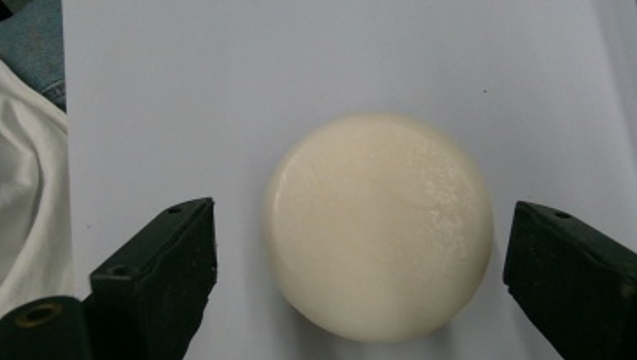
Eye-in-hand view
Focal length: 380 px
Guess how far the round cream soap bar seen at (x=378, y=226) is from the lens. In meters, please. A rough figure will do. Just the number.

0.10

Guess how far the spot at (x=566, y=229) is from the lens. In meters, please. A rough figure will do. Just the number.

0.07

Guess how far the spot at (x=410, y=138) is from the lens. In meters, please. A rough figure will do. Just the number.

0.10

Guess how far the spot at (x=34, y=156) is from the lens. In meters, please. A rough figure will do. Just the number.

0.24

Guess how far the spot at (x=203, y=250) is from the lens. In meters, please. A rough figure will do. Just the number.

0.09

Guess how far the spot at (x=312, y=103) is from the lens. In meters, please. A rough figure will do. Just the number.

0.15

